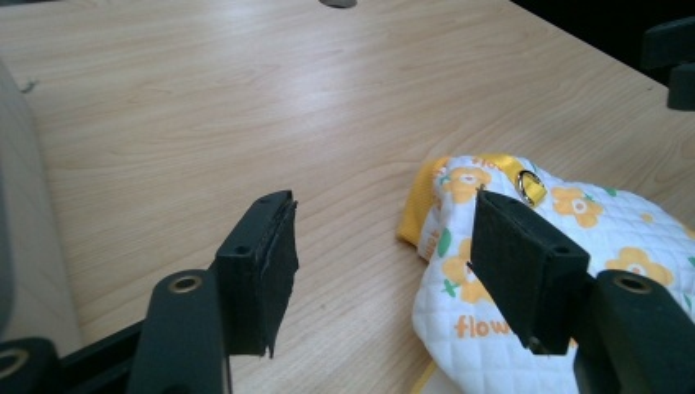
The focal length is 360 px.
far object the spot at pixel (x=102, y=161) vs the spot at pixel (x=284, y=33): the spot at pixel (x=284, y=33)
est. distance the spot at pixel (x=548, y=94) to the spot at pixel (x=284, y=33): 11.0 inches
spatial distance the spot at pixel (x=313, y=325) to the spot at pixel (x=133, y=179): 6.0 inches
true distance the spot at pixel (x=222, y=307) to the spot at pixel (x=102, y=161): 9.0 inches
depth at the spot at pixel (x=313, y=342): 7.2 inches
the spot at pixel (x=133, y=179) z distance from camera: 9.1 inches
